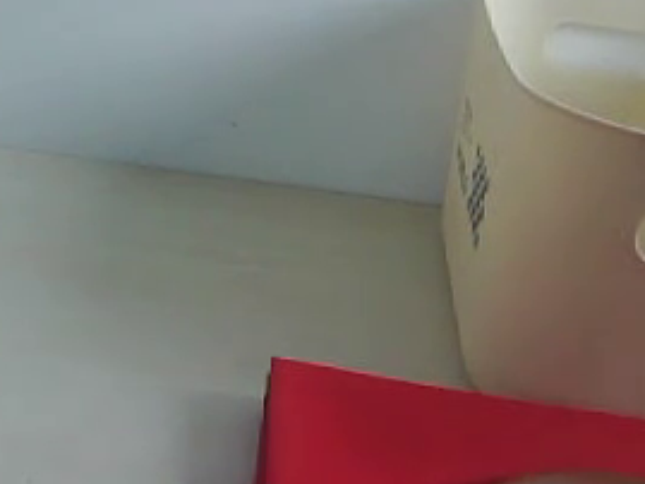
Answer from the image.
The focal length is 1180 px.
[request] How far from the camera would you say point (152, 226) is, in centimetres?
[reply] 63.1 centimetres
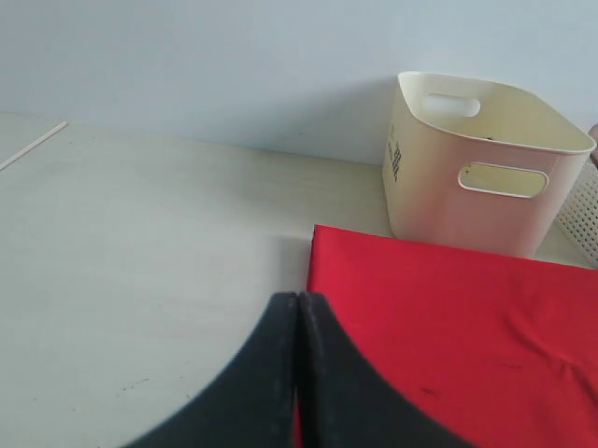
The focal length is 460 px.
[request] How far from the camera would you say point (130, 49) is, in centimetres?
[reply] 61.8 centimetres
